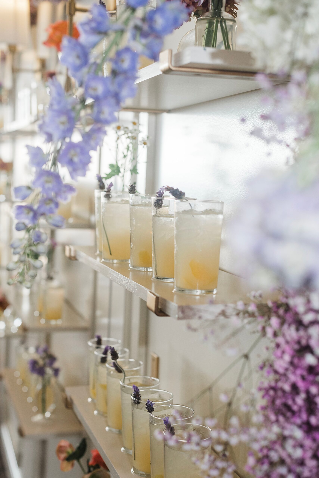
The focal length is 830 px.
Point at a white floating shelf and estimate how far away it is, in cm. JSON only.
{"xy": [160, 288], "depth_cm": 108.4}
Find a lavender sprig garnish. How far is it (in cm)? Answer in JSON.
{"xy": [107, 197], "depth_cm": 130.2}
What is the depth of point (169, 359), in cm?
147.3
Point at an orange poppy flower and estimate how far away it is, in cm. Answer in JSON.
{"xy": [58, 34], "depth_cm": 181.8}
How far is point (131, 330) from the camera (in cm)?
167.3
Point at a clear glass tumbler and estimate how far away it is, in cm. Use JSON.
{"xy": [197, 245], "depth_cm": 103.7}
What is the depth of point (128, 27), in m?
0.937
